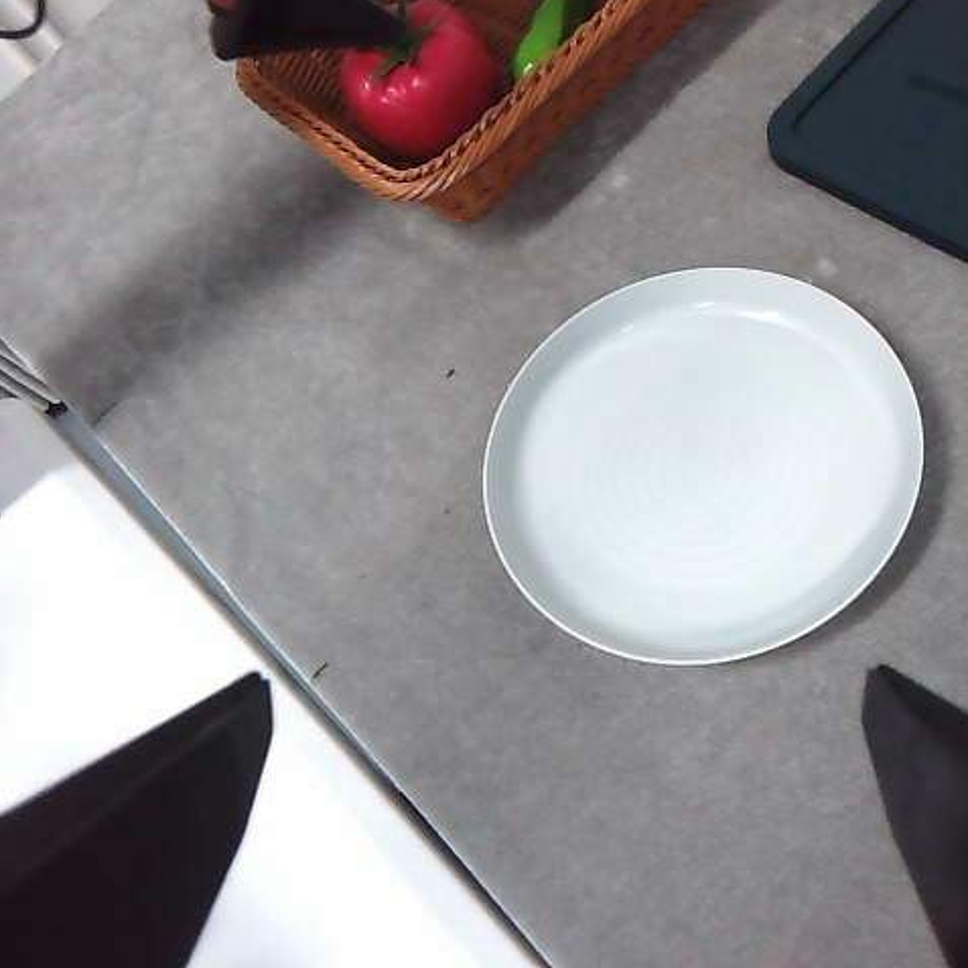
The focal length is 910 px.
Q: How far should you strafe to line up with the tomato located at [421, 86]? Round it. Don't use digits.
A: Left: eight centimetres.
Q: In the direction the gripper is pointing, how far off is the tomato located at [421, 86]? Round it. Don't use digits.
A: Forty-one centimetres.
Q: To point my fingers straight at the tomato located at [421, 86], up or down in my image?
A: Up.
